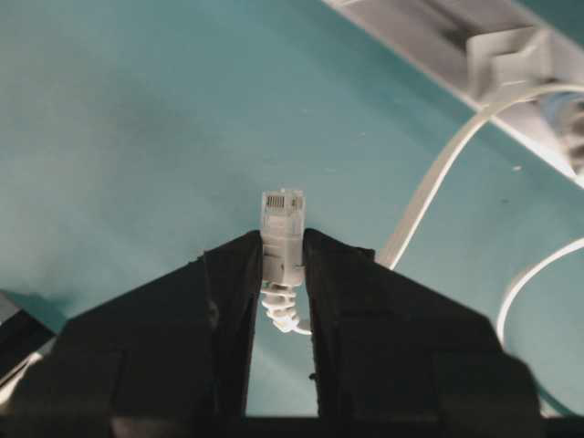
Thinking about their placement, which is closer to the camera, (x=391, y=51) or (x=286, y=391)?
(x=391, y=51)

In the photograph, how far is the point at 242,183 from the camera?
237mm

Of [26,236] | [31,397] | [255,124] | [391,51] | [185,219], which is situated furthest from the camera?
[26,236]

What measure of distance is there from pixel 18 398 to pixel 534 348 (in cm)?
20.4

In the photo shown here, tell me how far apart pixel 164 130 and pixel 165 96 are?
14mm

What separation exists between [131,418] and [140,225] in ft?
0.646

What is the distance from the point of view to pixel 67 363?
0.073 m

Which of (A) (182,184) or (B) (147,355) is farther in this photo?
(A) (182,184)

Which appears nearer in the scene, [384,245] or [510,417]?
[510,417]

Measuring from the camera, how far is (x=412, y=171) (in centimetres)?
21.6

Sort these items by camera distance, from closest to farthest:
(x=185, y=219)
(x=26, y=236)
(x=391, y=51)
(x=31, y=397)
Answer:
1. (x=31, y=397)
2. (x=391, y=51)
3. (x=185, y=219)
4. (x=26, y=236)

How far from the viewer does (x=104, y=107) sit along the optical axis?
24.2 cm

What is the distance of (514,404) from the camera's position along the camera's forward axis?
7.0 centimetres

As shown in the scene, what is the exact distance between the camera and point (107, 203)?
25.8 centimetres

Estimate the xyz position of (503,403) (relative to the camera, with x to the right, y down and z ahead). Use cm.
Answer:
(2.5, 2.1, 7.0)

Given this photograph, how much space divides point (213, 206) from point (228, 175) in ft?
0.051

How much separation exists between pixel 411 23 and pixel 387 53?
0.110 ft

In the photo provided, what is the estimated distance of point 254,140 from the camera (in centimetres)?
22.9

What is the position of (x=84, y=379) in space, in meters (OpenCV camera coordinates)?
(-0.024, 0.018, 0.071)

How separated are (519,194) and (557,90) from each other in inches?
2.08

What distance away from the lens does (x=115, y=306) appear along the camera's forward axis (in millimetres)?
89

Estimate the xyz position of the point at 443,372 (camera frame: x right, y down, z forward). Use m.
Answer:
(0.019, 0.018, 0.074)

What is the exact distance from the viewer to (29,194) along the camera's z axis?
0.267 m
